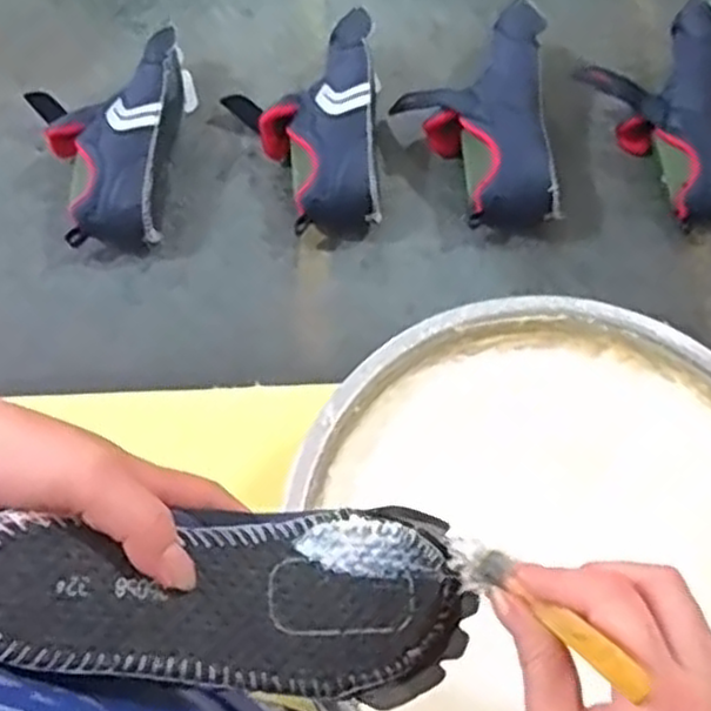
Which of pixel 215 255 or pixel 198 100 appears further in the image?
pixel 198 100

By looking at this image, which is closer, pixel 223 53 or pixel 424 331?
pixel 424 331

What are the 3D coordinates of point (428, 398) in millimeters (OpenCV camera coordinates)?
(52, 31, 585)

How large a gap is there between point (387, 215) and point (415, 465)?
281 mm

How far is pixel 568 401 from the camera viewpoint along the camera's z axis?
0.590m

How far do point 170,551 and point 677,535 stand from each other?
375mm

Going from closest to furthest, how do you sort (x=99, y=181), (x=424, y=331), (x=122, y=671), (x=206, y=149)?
1. (x=122, y=671)
2. (x=424, y=331)
3. (x=99, y=181)
4. (x=206, y=149)

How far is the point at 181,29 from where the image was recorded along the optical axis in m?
0.846

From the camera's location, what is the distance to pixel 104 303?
0.739 metres

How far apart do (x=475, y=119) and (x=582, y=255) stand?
0.157m

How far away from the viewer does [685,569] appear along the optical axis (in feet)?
1.800

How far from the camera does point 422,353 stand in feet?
1.870

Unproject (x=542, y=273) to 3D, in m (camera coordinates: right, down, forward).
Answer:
(0.169, -0.075, 0.746)

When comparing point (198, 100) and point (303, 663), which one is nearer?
point (303, 663)

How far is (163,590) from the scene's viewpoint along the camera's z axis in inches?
12.99

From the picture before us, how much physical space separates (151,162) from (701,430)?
19.41 inches

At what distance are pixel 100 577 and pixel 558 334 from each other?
14.54 inches

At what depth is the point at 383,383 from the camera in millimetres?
562

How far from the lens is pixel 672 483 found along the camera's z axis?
1.859 ft

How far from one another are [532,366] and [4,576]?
0.390m

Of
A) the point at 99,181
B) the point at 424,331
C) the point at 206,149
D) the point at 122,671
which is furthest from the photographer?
the point at 206,149

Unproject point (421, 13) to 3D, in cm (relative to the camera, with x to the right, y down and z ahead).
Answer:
(7.0, -36.3, 87.4)

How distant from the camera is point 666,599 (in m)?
0.306
